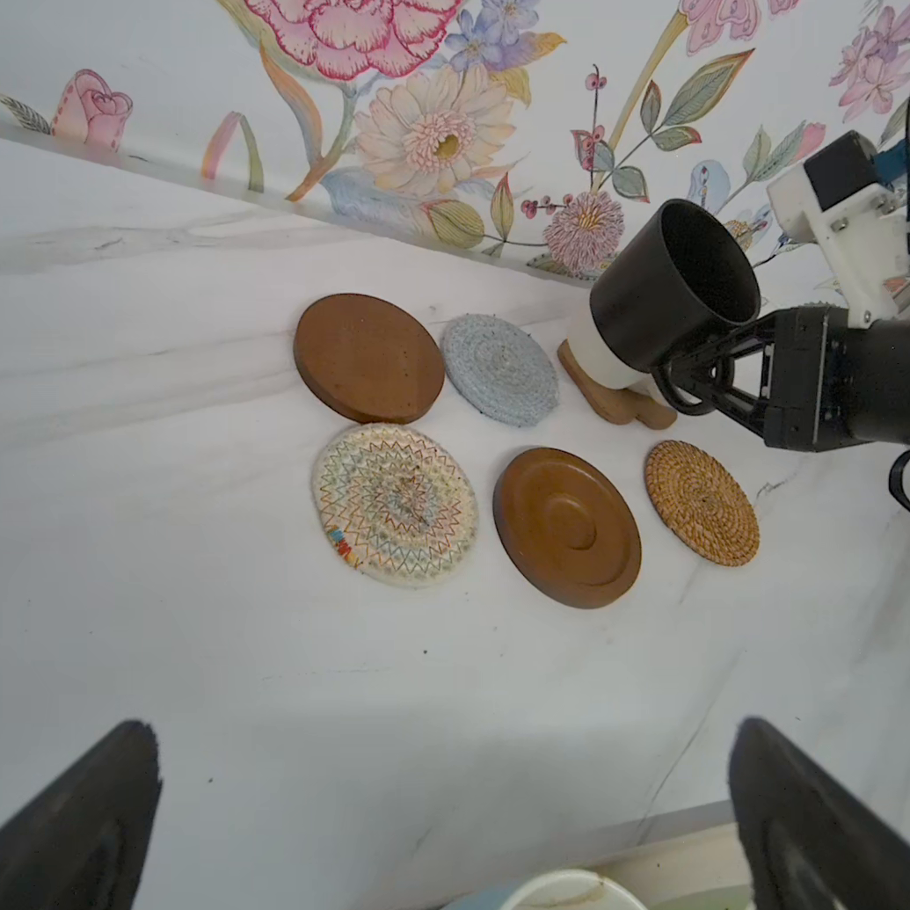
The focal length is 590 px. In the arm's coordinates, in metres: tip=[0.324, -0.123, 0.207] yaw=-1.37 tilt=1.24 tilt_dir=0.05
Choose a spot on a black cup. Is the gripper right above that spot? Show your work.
Black cup: pixel (678, 289)
Spot straight below the gripper: (251, 898)
Gap right in the picture ~ 0.163 m
Gap up in the picture ~ 0.255 m
Picture right, in the arm's axes = (cos(yaw), sin(yaw)) = (cos(-1.37), sin(-1.37)) = (0.199, -0.980)
Picture up, in the arm's axes = (-sin(yaw), cos(yaw)) = (0.980, 0.199)
Move = gap right * picture right + gap up * picture up = 0.163 * (0.199, -0.980) + 0.255 * (0.980, 0.199) = (0.282, -0.109) m
Goal = tip + move = (0.324, -0.123) + (0.282, -0.109) = (0.606, -0.232) m
Distance to move = sqrt(0.282**2 + (-0.109)**2) = 0.302 m
Lined up (within 0.02 m)? 0.302 >= 0.02, so no
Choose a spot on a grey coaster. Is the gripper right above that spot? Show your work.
Grey coaster: pixel (502, 374)
Spot straight below the gripper: (251, 898)
Gap right in the picture ~ 0.125 m
Gap up in the picture ~ 0.310 m
Picture right, in the arm's axes = (cos(yaw), sin(yaw)) = (cos(-1.37), sin(-1.37)) = (0.199, -0.980)
Picture up, in the arm's axes = (-sin(yaw), cos(yaw)) = (0.980, 0.199)
Move = gap right * picture right + gap up * picture up = 0.125 * (0.199, -0.980) + 0.310 * (0.980, 0.199) = (0.329, -0.061) m
Goal = tip + move = (0.324, -0.123) + (0.329, -0.061) = (0.653, -0.184) m
Distance to move = sqrt(0.329**2 + (-0.061)**2) = 0.335 m
Lined up (within 0.02 m)? 0.335 >= 0.02, so no
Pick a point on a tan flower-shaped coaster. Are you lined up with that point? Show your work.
Tan flower-shaped coaster: pixel (695, 494)
Spot straight below the gripper: (251, 898)
Gap right in the picture ~ 0.294 m
Gap up in the picture ~ 0.249 m
Picture right, in the arm's axes = (cos(yaw), sin(yaw)) = (cos(-1.37), sin(-1.37)) = (0.199, -0.980)
Picture up, in the arm's axes = (-sin(yaw), cos(yaw)) = (0.980, 0.199)
Move = gap right * picture right + gap up * picture up = 0.294 * (0.199, -0.980) + 0.249 * (0.980, 0.199) = (0.303, -0.239) m
Goal = tip + move = (0.324, -0.123) + (0.303, -0.239) = (0.627, -0.362) m
Distance to move = sqrt(0.303**2 + (-0.239)**2) = 0.386 m
Lined up (within 0.02 m)? 0.386 >= 0.02, so no
